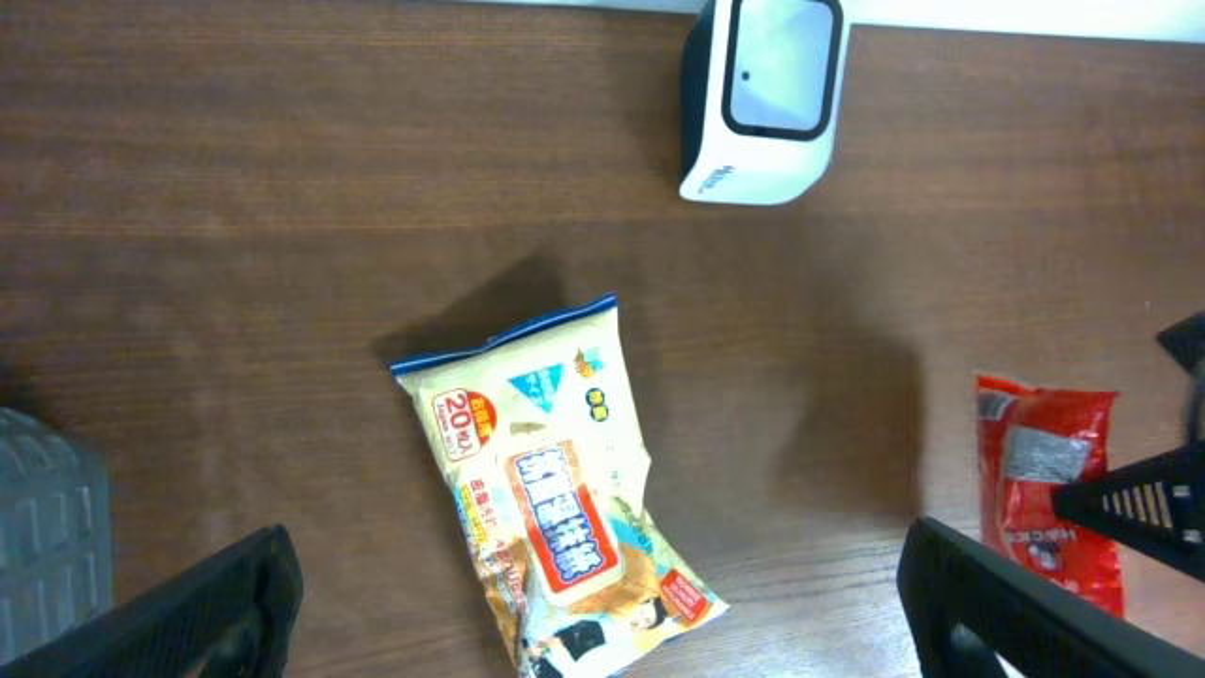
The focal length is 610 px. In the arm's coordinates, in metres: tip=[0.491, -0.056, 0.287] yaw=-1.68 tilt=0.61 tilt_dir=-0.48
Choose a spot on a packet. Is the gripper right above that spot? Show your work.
Packet: pixel (524, 405)
Going straight down, the gripper lands at: (490, 449)
Offset right in the picture ≈ 0.019 m
Offset up in the picture ≈ 0.025 m
Picture right, in the arm's axes = (cos(yaw), sin(yaw)) = (cos(-1.68), sin(-1.68)) = (-0.109, -0.994)
Picture up, in the arm's axes = (-sin(yaw), cos(yaw)) = (0.994, -0.109)
Move = offset right × picture right + offset up × picture up = 0.019 × (-0.109, -0.994) + 0.025 × (0.994, -0.109) = (0.023, -0.022) m
Target = tip + move = (0.491, -0.056) + (0.023, -0.022) = (0.514, -0.078) m
Distance to move = √(0.023² + (-0.022)²) = 0.032 m
Lined up (within 0.02 m)? 0.032 ≥ 0.02, so no
